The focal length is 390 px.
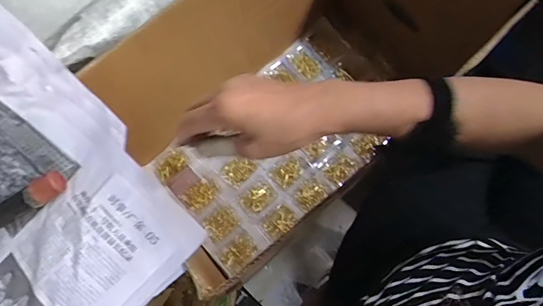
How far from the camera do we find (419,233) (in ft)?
2.157

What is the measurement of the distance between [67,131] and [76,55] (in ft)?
0.504

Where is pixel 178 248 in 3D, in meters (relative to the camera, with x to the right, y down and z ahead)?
(-0.103, 0.106, 0.435)

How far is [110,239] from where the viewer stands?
1.381ft

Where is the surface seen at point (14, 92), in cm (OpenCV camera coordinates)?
(-28.1, -6.6, 42.7)

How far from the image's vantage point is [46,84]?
1.414 feet

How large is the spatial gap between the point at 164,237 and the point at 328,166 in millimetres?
463

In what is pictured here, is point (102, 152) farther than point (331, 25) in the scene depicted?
No

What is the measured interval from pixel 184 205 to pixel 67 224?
367 millimetres

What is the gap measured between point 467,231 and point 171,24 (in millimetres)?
544

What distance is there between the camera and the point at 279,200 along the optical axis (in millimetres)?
789

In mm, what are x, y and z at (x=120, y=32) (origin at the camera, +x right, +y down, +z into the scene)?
(-219, -176, 570)

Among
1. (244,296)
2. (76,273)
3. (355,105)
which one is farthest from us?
(244,296)

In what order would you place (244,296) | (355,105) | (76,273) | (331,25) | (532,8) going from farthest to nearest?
1. (244,296)
2. (331,25)
3. (532,8)
4. (76,273)
5. (355,105)

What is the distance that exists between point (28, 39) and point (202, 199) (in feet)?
1.399

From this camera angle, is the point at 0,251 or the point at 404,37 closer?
the point at 0,251

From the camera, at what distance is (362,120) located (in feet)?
1.051

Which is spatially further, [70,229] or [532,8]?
[532,8]

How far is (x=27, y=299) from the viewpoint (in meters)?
0.411

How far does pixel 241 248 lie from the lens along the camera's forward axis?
29.92 inches

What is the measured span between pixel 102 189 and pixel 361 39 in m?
0.682

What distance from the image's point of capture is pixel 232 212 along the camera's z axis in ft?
2.565

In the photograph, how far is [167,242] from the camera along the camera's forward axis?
431mm
